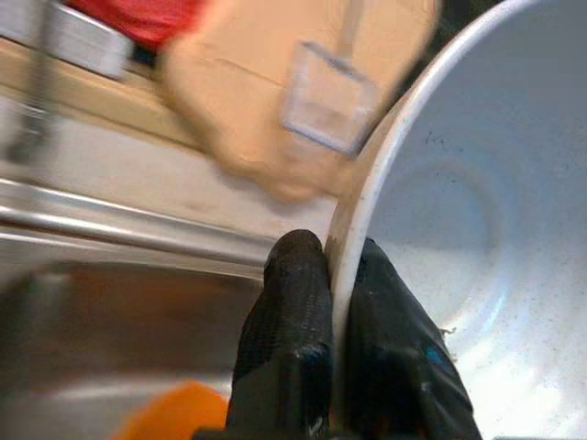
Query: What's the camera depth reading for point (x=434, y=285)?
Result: 140 millimetres
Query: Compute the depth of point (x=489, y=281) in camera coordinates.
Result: 150 millimetres
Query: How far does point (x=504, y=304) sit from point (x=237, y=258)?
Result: 348 millimetres
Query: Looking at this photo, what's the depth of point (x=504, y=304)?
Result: 152 millimetres
